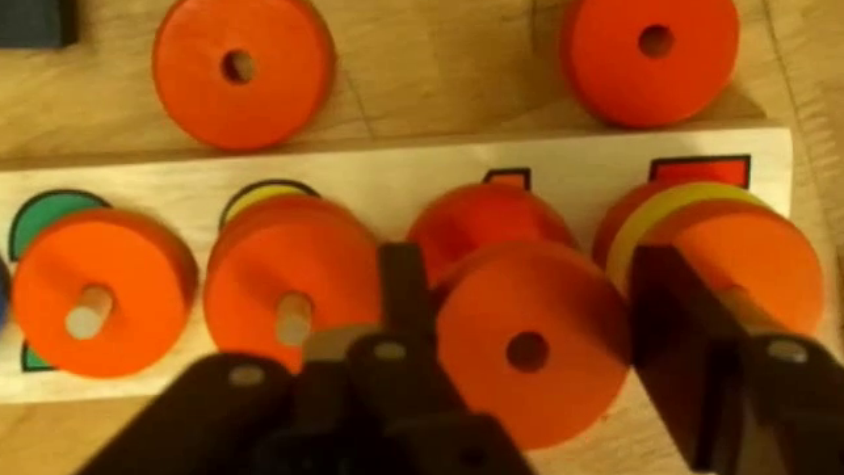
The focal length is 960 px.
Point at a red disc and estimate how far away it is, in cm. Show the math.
Pixel: (649, 41)
Edges: (561, 40), (738, 40)
Size in the image = 738 - 561 = 177 px
True size ≈ 3.6 cm
Depth = focal length × true size / size in the image = 960 × 3.6 / 177 = 19.5 cm
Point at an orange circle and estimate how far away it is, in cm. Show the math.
Pixel: (240, 15)
Edges: (161, 24), (322, 104)
Size in the image = √((322 - 161)² + (104 - 24)²) = 180 px
True size ≈ 3.6 cm
Depth = focal length × true size / size in the image = 960 × 3.6 / 180 = 19.2 cm
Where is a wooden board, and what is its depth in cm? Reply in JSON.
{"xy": [386, 179], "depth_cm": 20.2}
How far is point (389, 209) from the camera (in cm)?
20.4
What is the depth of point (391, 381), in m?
0.119
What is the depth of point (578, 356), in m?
0.165
